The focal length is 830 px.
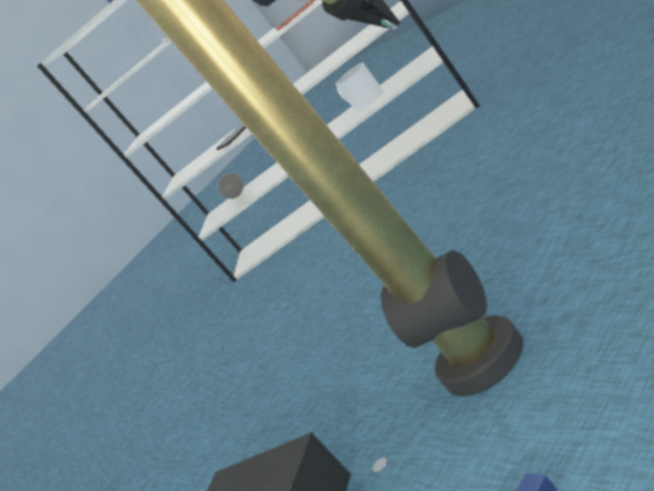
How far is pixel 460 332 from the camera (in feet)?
3.67

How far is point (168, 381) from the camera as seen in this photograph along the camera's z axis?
2034 mm

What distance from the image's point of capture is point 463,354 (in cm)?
113.4

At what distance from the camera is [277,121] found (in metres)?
0.99

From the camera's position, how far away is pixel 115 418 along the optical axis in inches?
81.83

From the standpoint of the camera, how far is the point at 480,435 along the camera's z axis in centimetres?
105.7

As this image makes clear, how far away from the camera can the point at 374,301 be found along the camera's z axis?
5.260ft

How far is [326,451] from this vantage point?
3.813 ft

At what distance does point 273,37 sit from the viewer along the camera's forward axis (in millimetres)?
2075

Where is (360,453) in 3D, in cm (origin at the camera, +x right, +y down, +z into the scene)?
(4.9, 30.5, 121.3)
